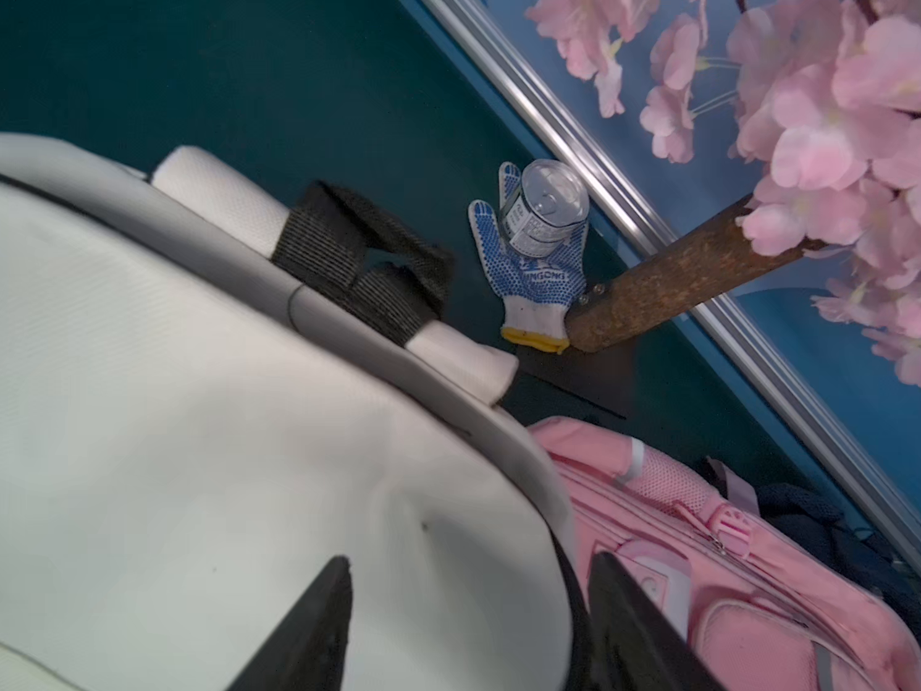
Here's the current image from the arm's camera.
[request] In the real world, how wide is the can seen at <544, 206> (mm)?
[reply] 72 mm
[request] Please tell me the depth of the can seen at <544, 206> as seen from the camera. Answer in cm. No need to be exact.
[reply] The camera is 43 cm from the can seen at <544, 206>.
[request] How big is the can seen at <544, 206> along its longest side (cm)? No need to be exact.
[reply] Around 11 cm, longest side.
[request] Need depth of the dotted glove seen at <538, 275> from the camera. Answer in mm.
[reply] I'd say 456 mm.
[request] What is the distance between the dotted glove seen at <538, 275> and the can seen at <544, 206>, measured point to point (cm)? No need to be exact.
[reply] 7 cm or so.
